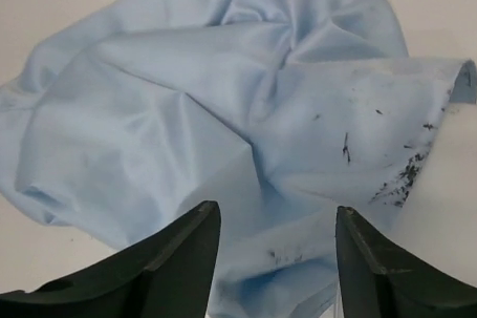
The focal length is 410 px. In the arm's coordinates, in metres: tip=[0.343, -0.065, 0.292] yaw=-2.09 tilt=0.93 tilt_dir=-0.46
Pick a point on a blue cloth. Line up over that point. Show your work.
Blue cloth: at (253, 82)
Spot straight below the gripper: (306, 196)
Error right in the image ~ -0.050 m
Error up in the image ~ 0.108 m
Image right, in the arm's axes = (cos(yaw), sin(yaw)) = (cos(-2.09), sin(-2.09)) = (-0.496, -0.868)
Image up, in the arm's axes = (-sin(yaw), cos(yaw)) = (0.868, -0.496)
Move = error right * image right + error up * image up = -0.050 * (-0.496, -0.868) + 0.108 * (0.868, -0.496) = (0.119, -0.010) m
Goal = tip + move = (0.343, -0.065) + (0.119, -0.010) = (0.462, -0.075) m
Distance to move = sqrt(0.119**2 + (-0.010)**2) = 0.119 m
Lined up to begin with (within 0.02 m)? 0.119 >= 0.02, so no
